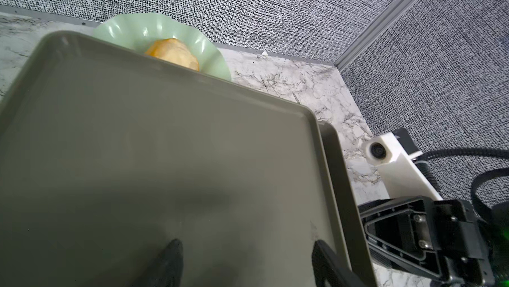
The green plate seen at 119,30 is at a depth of 313mm.
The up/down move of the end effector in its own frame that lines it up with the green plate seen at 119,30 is 99mm up.
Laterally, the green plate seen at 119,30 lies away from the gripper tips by 203mm left.
